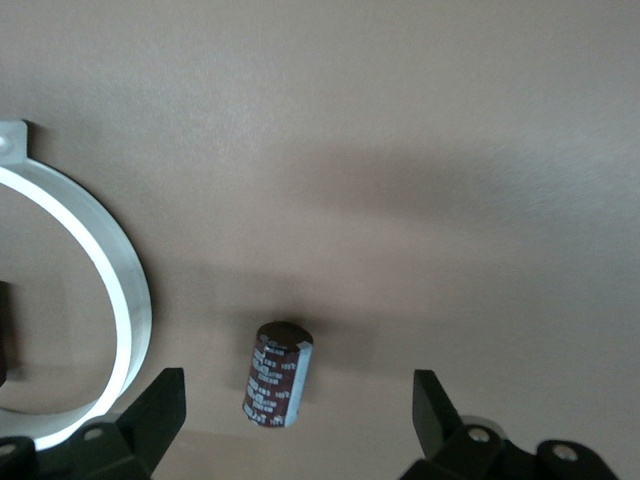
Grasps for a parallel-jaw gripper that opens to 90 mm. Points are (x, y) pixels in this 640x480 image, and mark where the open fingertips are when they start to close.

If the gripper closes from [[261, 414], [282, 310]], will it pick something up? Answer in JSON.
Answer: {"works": true}

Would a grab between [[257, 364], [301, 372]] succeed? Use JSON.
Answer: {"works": false, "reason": "too_narrow"}

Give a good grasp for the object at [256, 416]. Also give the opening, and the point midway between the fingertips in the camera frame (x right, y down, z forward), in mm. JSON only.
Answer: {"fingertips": [[234, 356], [326, 376]], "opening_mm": 52, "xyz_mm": [-23, 67, 211]}

